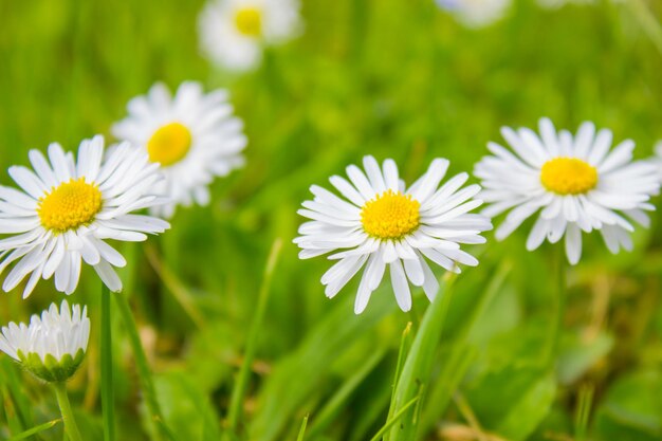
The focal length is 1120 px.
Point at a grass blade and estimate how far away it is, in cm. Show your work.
Pixel: (253, 340)
Edges: (232, 430), (278, 238)
Span in the image = √((278 − 232)² + (430 − 238)²) = 197 px
Physical span ≈ 2.6 cm
Distance = focal length × physical span / span in the image = 1120 × 2.6 / 197 = 14.8 cm
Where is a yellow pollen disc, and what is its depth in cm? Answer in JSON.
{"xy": [70, 205], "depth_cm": 13.6}
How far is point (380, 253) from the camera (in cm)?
13.3
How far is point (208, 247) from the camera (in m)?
0.190
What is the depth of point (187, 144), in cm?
17.9
